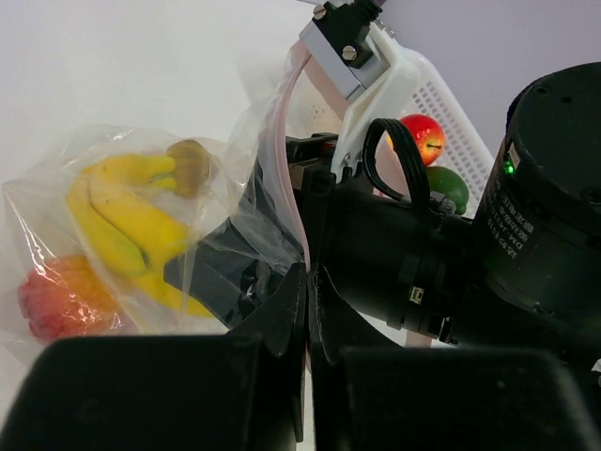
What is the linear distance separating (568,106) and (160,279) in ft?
0.690

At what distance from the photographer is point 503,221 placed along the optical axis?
0.106m

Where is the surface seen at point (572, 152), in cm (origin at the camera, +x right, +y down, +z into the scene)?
(6.3, -1.7, 8.5)

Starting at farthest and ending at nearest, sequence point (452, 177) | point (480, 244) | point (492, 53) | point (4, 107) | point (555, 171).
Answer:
point (492, 53) → point (452, 177) → point (4, 107) → point (480, 244) → point (555, 171)

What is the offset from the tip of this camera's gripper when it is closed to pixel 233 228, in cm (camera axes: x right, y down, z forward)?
(-3.6, -1.8, 2.8)

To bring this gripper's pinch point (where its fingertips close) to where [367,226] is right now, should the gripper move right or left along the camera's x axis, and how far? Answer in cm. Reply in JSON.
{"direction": "right", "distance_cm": 2.5}

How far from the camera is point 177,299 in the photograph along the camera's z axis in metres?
0.216

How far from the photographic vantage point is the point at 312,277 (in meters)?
0.128

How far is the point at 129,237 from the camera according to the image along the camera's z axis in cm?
23.0

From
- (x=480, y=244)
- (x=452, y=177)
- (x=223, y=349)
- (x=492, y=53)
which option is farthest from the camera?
(x=492, y=53)

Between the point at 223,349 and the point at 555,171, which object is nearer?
the point at 223,349

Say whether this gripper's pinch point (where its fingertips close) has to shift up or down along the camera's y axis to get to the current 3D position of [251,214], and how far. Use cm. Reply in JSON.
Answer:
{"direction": "up", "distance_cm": 2.4}

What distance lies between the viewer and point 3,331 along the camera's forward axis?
10.03 inches

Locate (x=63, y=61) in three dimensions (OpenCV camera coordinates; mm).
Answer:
(-249, -170, 374)

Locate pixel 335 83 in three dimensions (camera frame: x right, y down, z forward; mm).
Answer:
(12, -57, 146)

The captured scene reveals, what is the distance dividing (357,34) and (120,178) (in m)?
0.208

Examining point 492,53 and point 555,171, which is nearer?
point 555,171

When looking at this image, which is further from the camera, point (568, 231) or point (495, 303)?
point (495, 303)

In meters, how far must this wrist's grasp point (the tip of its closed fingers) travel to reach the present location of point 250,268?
0.039

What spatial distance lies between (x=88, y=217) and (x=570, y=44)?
698mm

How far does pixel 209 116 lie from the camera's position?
44.0 centimetres

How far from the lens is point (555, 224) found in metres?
0.090

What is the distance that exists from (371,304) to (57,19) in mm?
459

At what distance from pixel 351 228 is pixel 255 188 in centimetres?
4.5

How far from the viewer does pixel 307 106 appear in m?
0.496

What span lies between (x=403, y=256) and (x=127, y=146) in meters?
0.323

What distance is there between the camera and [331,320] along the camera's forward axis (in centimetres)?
8.9
